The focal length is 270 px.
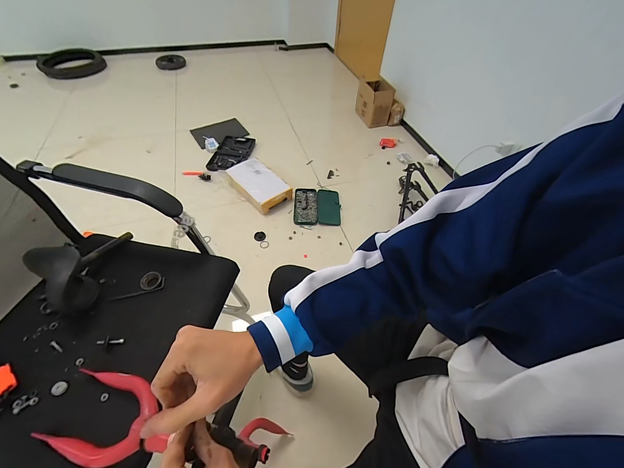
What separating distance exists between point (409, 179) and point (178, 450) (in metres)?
1.40

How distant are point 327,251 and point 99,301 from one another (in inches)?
34.61

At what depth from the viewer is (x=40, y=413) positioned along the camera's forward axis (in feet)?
1.55

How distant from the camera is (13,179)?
57.5 centimetres

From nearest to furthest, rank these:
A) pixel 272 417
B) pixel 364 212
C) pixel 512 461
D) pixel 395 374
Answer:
pixel 512 461
pixel 395 374
pixel 272 417
pixel 364 212

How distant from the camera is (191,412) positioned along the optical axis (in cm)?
25.2

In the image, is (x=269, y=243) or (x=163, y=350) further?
(x=269, y=243)

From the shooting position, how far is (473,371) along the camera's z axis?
1.066 ft

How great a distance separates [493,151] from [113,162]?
2.03 m

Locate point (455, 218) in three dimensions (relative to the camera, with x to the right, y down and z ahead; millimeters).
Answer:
(171, -19, 320)

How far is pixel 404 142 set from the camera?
178.4cm

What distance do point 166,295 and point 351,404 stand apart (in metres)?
0.69

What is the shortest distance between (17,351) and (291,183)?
3.938ft

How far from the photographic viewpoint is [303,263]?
1.26 m

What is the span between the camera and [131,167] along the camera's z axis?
157.9cm

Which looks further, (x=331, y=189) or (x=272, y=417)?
(x=331, y=189)

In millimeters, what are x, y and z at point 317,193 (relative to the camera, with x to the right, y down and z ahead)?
(29, -223, 1474)

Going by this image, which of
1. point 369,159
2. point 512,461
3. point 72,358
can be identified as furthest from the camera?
point 369,159

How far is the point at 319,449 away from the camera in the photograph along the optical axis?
817mm

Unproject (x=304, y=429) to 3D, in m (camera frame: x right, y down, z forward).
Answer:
(-0.023, 0.611, 0.835)

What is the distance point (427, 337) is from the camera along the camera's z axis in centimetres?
46.3

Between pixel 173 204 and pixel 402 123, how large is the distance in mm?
1832

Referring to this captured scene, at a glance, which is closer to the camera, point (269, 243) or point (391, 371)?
point (391, 371)
